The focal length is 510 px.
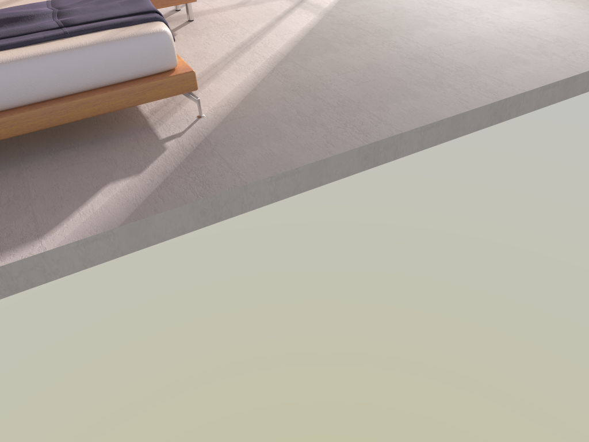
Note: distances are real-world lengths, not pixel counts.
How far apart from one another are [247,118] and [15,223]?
4.75 ft

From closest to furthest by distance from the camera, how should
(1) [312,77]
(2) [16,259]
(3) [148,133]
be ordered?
1. (2) [16,259]
2. (3) [148,133]
3. (1) [312,77]

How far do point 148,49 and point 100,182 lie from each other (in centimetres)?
83

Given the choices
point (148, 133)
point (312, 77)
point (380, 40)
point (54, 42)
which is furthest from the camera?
point (380, 40)

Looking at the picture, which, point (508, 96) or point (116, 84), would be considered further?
point (508, 96)

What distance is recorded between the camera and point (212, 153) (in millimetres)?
2907

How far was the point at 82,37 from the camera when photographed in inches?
112

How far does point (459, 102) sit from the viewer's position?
3.26 meters

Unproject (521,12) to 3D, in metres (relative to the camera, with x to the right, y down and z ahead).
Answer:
(2.03, -1.86, 4.56)

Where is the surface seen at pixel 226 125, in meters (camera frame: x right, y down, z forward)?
(-0.42, -0.59, 3.16)

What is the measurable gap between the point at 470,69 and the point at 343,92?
973 millimetres

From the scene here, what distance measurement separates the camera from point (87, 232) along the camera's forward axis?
2.39 metres

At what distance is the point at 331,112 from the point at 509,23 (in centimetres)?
221

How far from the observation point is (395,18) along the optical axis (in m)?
4.60

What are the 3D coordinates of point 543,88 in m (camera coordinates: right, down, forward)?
(1.66, -0.88, 3.40)

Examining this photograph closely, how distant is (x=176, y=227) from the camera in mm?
2575

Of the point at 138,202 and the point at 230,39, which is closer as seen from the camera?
the point at 138,202

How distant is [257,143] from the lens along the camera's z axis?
2.97 meters

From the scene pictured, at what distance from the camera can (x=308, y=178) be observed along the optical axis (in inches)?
111

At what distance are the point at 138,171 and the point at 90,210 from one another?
0.38m

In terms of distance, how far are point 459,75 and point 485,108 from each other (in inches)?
18.4

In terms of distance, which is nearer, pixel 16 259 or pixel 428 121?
pixel 16 259

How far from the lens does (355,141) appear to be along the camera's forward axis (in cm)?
293
